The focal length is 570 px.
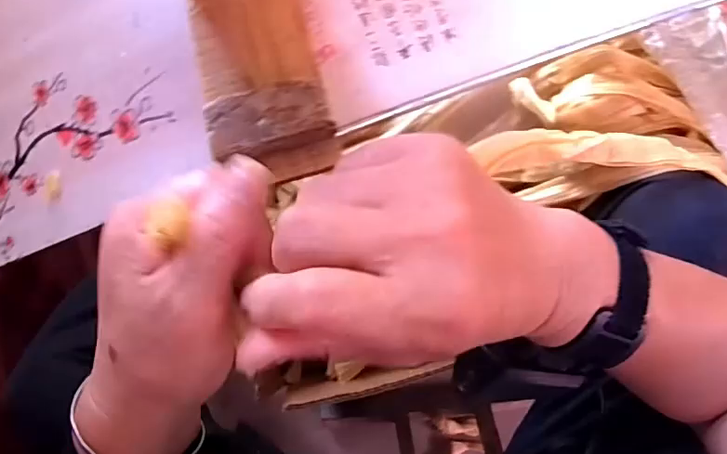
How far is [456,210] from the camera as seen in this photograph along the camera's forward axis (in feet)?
0.586

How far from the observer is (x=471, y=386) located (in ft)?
0.885

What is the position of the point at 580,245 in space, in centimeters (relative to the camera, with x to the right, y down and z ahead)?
(9.0, 0.9, 22.8)

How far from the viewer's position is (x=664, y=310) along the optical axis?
24.0cm

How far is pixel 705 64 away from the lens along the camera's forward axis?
1.260 ft

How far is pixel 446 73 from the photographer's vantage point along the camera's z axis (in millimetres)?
290

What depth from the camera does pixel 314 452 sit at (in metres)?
0.810

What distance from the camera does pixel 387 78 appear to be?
0.953 feet

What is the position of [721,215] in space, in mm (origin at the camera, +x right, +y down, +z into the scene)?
(232, 0, 322)

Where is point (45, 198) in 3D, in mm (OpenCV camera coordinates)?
(-187, -8, 297)

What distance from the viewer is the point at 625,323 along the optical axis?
22.9cm

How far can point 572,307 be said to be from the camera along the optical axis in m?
0.220
